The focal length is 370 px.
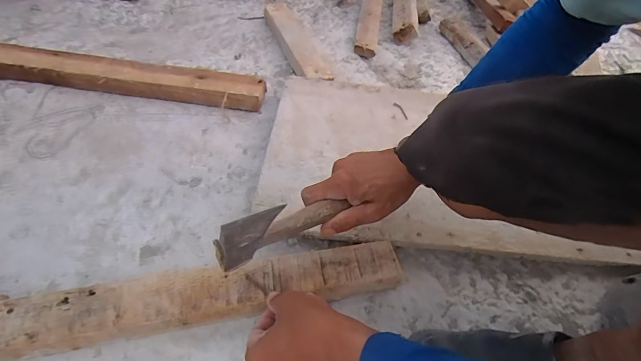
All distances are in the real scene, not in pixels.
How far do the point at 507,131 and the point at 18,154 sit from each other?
703 millimetres

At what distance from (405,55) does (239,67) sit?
1.287ft

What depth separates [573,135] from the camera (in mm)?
275

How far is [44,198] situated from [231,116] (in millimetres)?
299

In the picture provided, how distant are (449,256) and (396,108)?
0.951ft

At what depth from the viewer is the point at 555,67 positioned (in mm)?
363

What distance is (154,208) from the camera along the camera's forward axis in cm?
56.1

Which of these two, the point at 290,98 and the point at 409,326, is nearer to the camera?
the point at 409,326

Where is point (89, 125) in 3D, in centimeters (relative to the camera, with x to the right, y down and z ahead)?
(-39.3, -9.5, 67.2)

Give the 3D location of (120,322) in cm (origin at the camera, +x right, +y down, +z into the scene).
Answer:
(-20.7, 14.7, 41.9)

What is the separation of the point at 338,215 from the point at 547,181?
0.21 m

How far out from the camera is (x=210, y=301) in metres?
0.43

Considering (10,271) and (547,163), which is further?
(10,271)

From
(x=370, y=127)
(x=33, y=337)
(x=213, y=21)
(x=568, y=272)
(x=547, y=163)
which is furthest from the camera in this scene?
(x=213, y=21)

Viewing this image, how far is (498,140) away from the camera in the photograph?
0.28 metres

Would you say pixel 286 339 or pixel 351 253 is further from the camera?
pixel 351 253

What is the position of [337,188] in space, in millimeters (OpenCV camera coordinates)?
(20, 9, 409)

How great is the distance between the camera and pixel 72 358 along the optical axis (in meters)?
0.43

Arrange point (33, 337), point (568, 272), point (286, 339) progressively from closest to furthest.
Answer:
1. point (286, 339)
2. point (33, 337)
3. point (568, 272)

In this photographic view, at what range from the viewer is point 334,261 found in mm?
467

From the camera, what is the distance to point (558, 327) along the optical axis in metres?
0.45

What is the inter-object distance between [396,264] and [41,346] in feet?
1.27

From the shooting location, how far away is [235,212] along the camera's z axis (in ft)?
1.86
